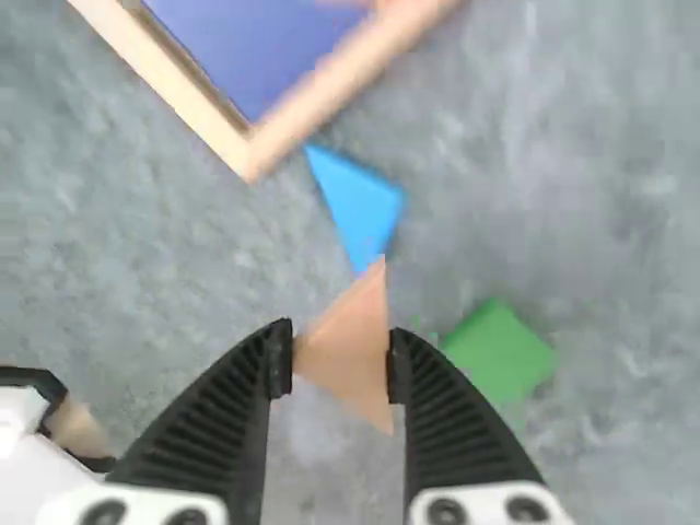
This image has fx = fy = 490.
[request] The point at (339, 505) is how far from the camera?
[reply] approximately 228 millimeters
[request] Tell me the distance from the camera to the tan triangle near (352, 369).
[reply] approximately 127 millimeters
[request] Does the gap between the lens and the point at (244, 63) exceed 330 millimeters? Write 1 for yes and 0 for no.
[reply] 0
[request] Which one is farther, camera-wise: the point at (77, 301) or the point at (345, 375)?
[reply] the point at (77, 301)
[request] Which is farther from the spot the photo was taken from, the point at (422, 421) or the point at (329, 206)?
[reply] the point at (329, 206)
